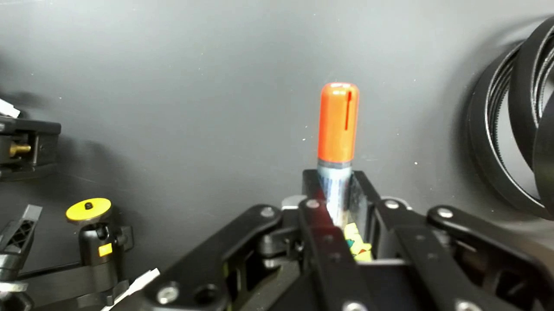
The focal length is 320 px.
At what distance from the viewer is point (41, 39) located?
302mm

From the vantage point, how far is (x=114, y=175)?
0.312 m

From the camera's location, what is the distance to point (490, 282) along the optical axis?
103 mm

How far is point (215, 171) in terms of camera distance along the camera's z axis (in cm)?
31.9

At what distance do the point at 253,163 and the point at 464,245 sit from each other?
0.230 metres

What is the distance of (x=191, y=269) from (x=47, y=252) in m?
0.303

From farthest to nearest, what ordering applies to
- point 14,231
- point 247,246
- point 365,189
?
1. point 14,231
2. point 365,189
3. point 247,246

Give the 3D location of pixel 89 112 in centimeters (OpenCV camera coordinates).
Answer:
(-18.3, -4.3, 30.7)

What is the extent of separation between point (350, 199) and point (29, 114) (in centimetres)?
31.4

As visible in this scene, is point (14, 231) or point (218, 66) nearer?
point (14, 231)

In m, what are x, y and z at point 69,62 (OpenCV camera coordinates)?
(-0.200, -0.091, 0.304)

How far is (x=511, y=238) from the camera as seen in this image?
10.5 cm

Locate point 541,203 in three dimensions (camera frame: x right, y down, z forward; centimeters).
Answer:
(24.6, 4.4, 29.7)

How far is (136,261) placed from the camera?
1.040ft

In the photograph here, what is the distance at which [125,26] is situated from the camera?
0.307 m

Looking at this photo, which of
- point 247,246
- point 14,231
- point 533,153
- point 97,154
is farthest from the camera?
point 97,154

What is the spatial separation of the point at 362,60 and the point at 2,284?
13.58 inches

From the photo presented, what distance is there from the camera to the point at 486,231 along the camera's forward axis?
0.109 meters

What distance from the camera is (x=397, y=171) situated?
1.094ft

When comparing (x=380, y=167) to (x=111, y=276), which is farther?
(x=380, y=167)

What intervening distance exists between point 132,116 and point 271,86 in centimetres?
14.0

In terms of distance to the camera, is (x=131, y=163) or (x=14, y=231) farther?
(x=131, y=163)

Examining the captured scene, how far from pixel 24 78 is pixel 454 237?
0.372 meters
